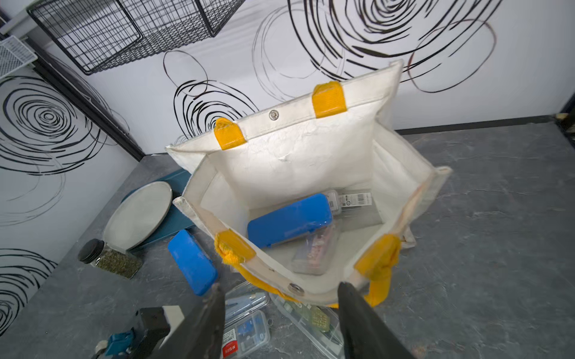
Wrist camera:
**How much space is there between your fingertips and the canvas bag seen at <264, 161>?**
About 22.0 centimetres

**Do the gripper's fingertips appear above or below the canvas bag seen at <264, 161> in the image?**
Below

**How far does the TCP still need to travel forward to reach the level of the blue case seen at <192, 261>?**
About 23.0 centimetres

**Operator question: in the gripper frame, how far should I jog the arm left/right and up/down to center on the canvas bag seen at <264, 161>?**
Left 2.8 centimetres and down 2.5 centimetres

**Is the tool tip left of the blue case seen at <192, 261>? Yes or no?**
No

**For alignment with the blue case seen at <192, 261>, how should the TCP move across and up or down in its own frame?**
Left 18.2 centimetres and down 23.3 centimetres

